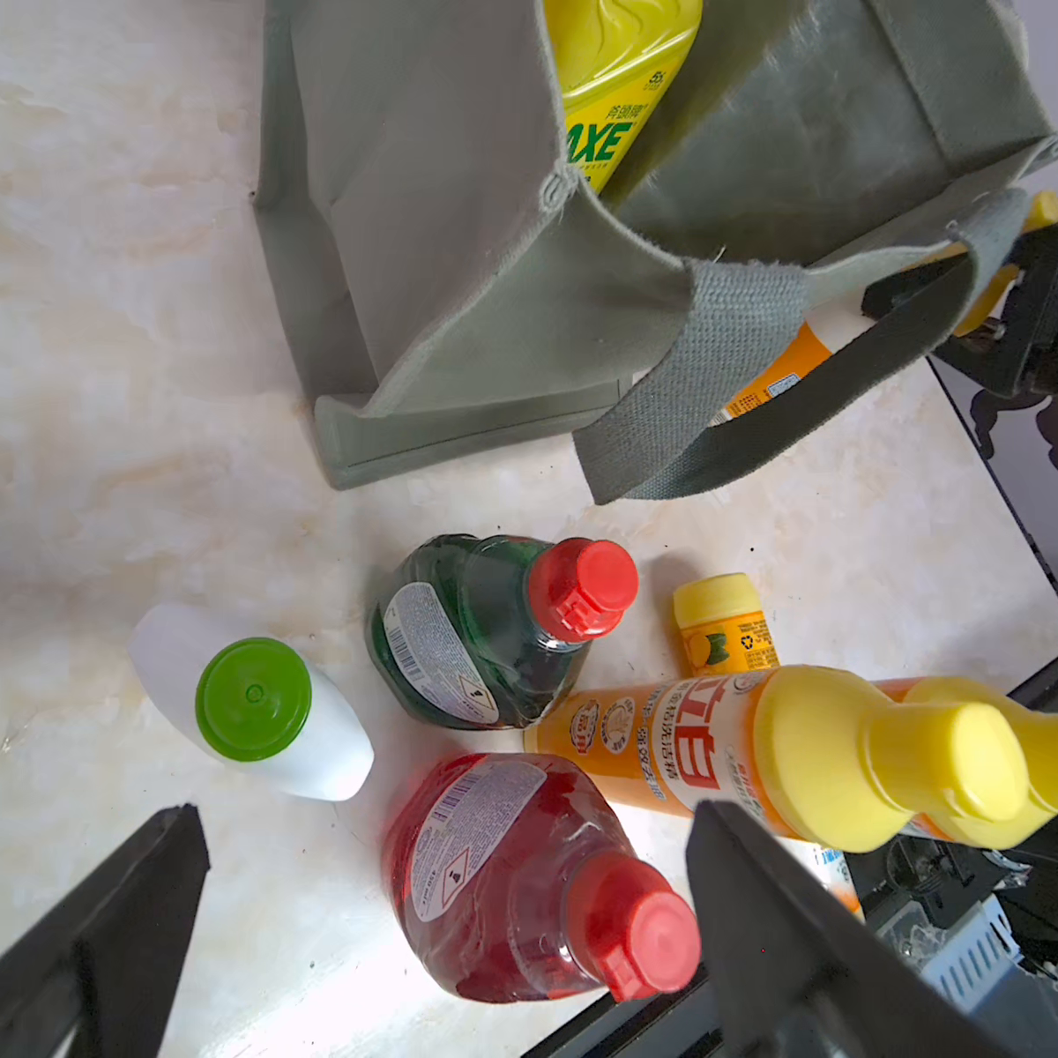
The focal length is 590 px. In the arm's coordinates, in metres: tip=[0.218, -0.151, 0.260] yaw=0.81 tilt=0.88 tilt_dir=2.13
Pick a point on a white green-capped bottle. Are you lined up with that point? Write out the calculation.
White green-capped bottle: at (262, 709)
Spot straight below the gripper: (346, 801)
Gap right in the picture: about -0.030 m
Gap up in the picture: about 0.023 m
Picture right, in the arm's axes = (cos(yaw), sin(yaw)) = (cos(0.81), sin(0.81)) = (0.689, 0.724)
Picture up, in the arm's axes = (-sin(yaw), cos(yaw)) = (-0.724, 0.689)
Move = gap right * picture right + gap up * picture up = -0.030 * (0.689, 0.724) + 0.023 * (-0.724, 0.689) = (-0.037, -0.006) m
New position = tip + move = (0.218, -0.151) + (-0.037, -0.006) = (0.181, -0.157) m
Distance to move = sqrt((-0.037)^2 + (-0.006)^2) = 0.037 m
Lined up (within 0.02 m)? 0.037 >= 0.02, so no
